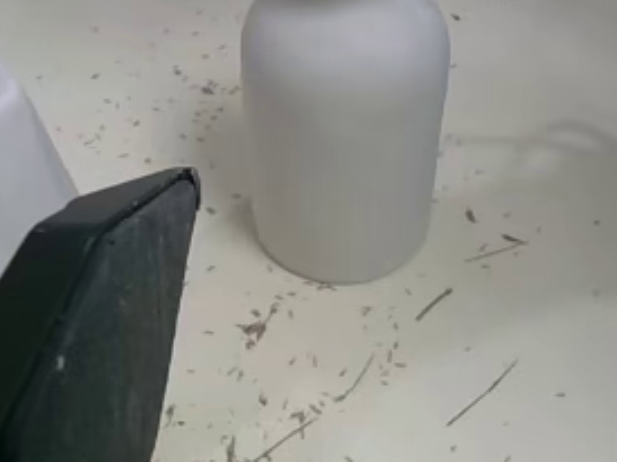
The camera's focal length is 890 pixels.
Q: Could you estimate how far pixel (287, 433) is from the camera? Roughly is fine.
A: roughly 0.31 metres
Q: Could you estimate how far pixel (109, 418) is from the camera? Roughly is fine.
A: roughly 0.08 metres
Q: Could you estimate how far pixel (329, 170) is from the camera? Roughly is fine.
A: roughly 0.31 metres
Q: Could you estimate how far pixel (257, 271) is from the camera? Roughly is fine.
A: roughly 0.36 metres
